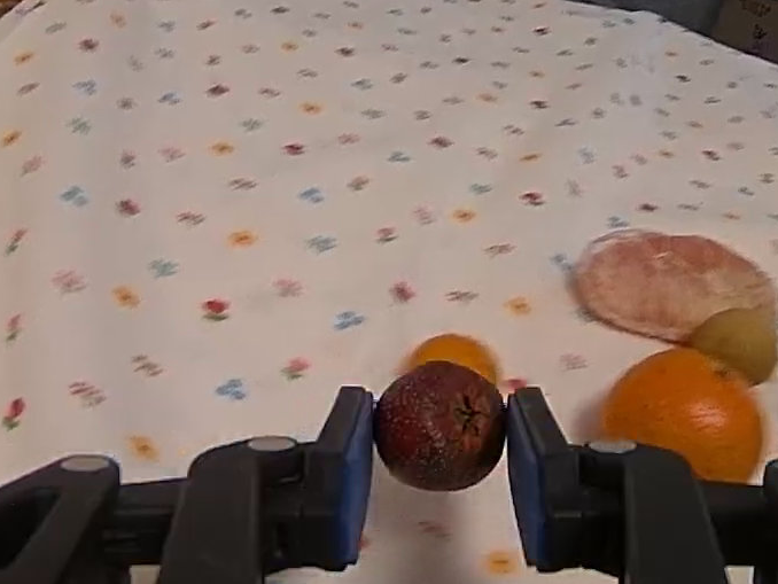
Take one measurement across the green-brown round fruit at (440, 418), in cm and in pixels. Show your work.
Real size ≈ 2.3 cm
Endpoints: (440, 361), (440, 490)
Apparent size = 490 − 361 = 129 px
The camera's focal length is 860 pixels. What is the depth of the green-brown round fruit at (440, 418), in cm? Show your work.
Distance from the camera = focal length × real size ÷ apparent size = 860 × 2.3 ÷ 129 = 15.3 cm
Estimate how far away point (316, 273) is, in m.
0.250
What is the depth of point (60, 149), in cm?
24.0
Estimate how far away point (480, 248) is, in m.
0.278
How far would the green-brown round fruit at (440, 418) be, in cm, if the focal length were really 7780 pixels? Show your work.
Distance from the camera = focal length × real size ÷ apparent size = 7780 × 2.3 ÷ 129 = 138.7 cm
